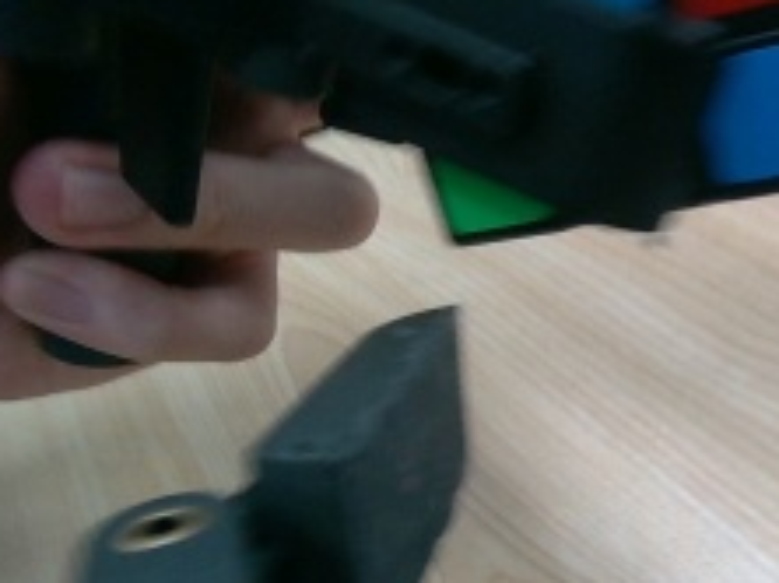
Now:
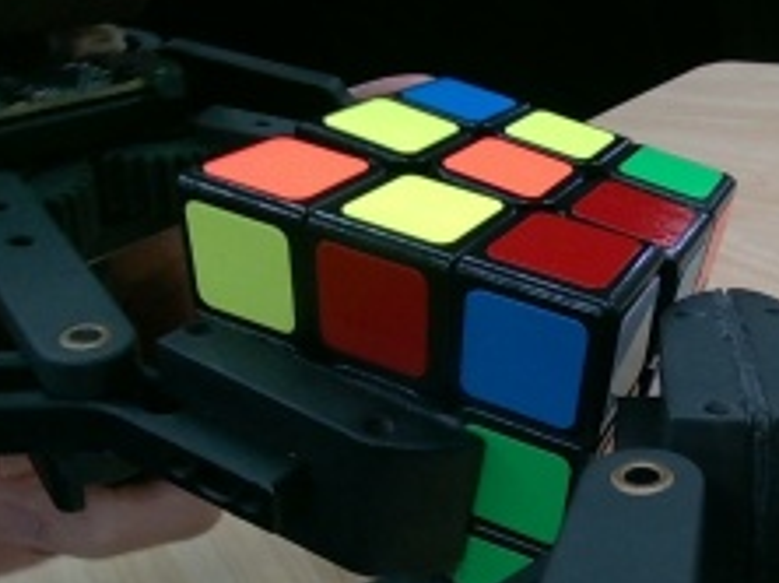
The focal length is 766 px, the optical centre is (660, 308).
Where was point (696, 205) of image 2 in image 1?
moved
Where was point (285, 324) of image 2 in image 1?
moved
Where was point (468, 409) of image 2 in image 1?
moved
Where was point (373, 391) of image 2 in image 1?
moved
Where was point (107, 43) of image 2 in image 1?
out of view
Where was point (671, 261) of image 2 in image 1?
moved
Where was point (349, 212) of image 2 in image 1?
moved
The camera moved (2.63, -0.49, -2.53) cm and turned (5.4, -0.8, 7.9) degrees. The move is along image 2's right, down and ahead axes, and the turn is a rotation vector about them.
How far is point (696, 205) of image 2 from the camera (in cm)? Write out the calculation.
Match in image 1: it moved, so can't triangulate
Estimated depth ≈ 12.0 cm
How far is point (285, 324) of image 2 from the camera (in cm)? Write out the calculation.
Match in image 1: it moved, so can't triangulate
Estimated depth ≈ 9.7 cm
